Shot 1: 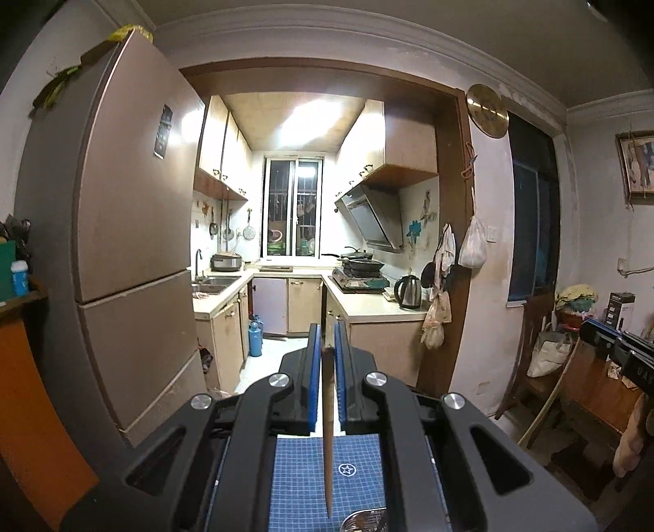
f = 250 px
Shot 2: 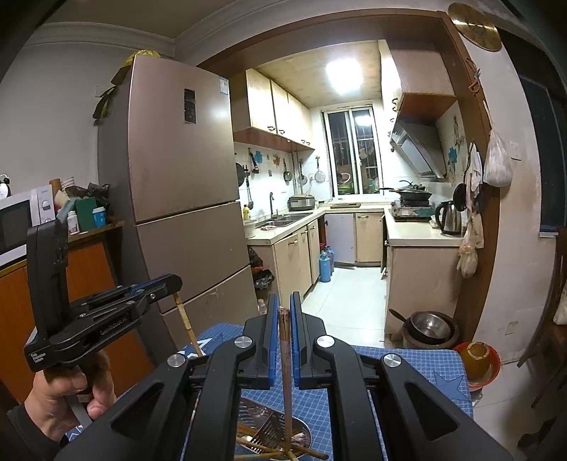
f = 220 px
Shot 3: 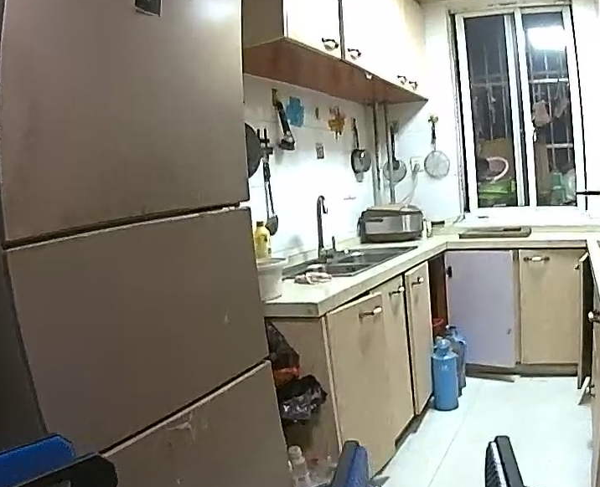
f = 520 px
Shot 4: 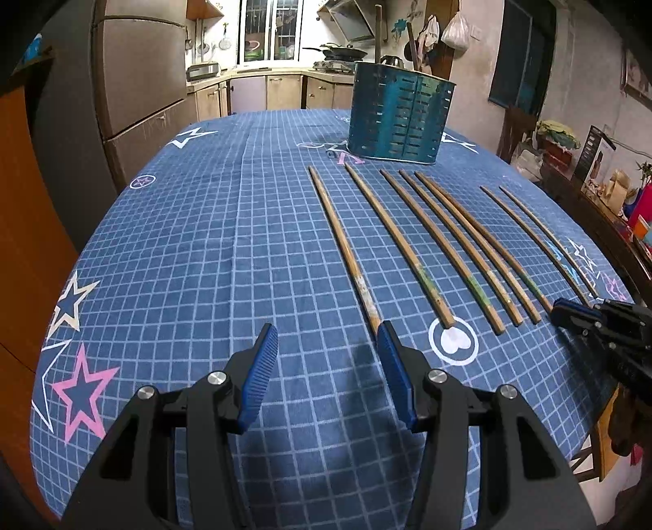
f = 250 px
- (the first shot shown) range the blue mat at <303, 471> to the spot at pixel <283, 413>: 55.6cm
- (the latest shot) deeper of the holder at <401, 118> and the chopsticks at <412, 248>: The holder
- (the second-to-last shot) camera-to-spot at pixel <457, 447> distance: 198.5cm
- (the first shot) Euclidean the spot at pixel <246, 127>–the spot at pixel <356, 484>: 274.3cm
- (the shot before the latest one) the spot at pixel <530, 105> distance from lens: 293.9cm
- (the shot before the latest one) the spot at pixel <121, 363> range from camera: 80.9cm
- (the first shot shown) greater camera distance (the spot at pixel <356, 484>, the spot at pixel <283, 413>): The spot at pixel <356, 484>
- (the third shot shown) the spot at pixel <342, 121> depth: 289.9cm
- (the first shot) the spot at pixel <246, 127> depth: 214.6cm
